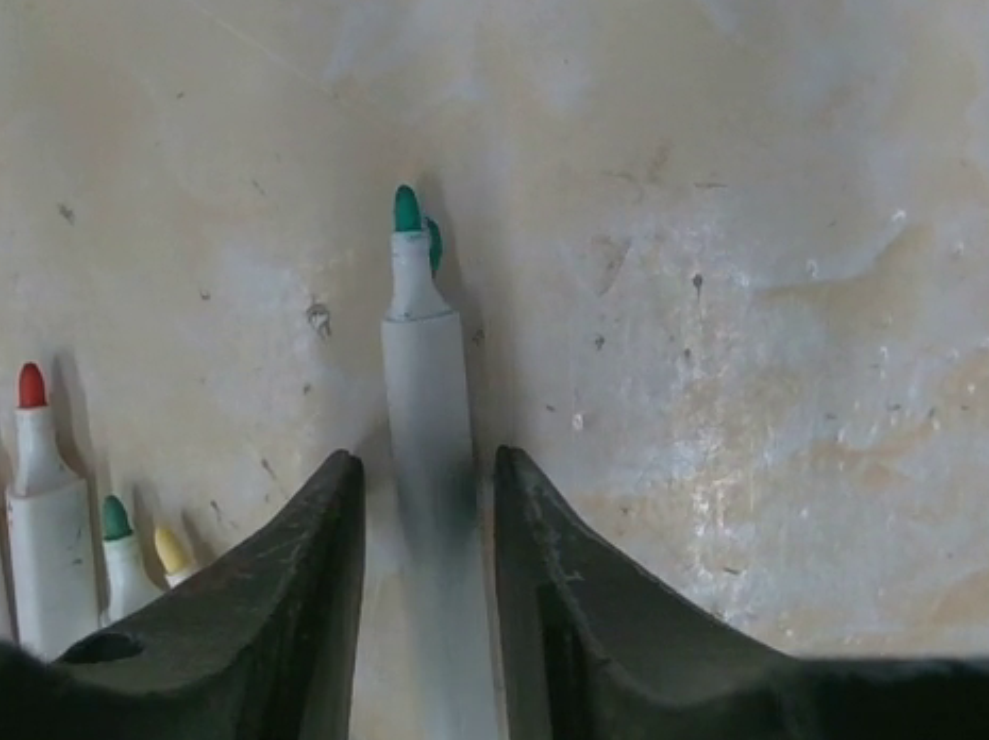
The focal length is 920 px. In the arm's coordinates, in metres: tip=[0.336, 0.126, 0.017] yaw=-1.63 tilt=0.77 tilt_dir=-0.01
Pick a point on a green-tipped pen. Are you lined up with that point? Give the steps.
Green-tipped pen: pixel (420, 360)
Spot straight below the gripper: (431, 471)
Error right in the picture ≈ -0.002 m
Error up in the picture ≈ 0.019 m
Picture right, in the arm's axes = (cos(yaw), sin(yaw)) = (cos(-1.63), sin(-1.63)) = (-0.059, -0.998)
Picture up, in the arm's axes = (-sin(yaw), cos(yaw)) = (0.998, -0.059)
Move = error right × picture right + error up × picture up = -0.002 × (-0.059, -0.998) + 0.019 × (0.998, -0.059) = (0.019, 0.001) m
Target = tip + move = (0.336, 0.126) + (0.019, 0.001) = (0.355, 0.127) m
Distance to move = √(0.019² + 0.001²) = 0.019 m
Lined up (within 0.02 m)? 0.019 < 0.02, so yes
